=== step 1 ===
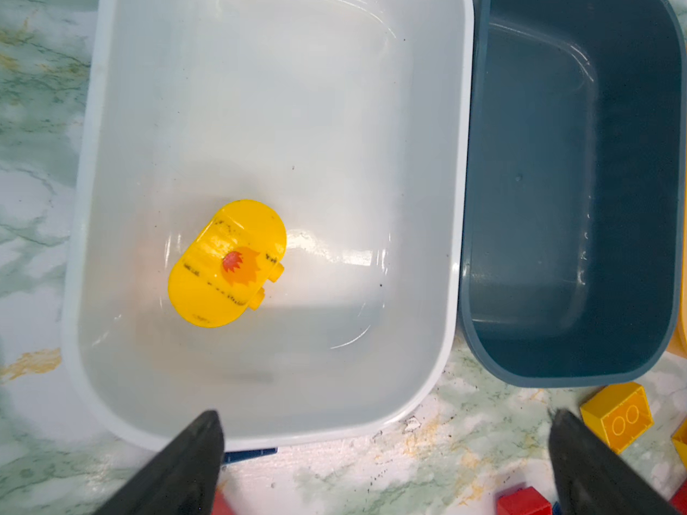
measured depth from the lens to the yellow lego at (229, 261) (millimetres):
181
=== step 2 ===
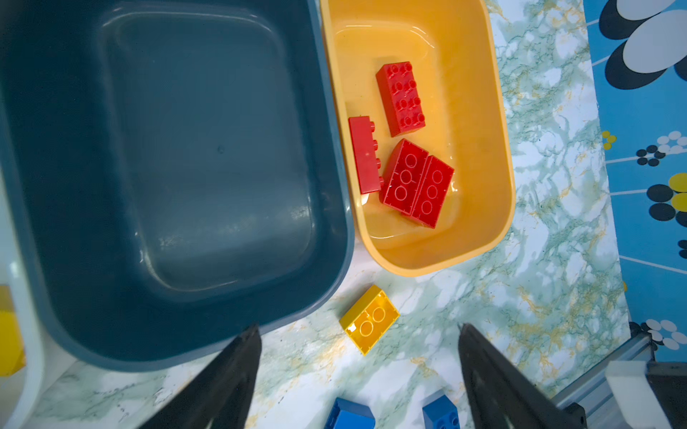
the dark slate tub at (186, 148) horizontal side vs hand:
left
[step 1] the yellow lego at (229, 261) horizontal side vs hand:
left
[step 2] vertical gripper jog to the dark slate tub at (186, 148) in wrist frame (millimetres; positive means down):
-36
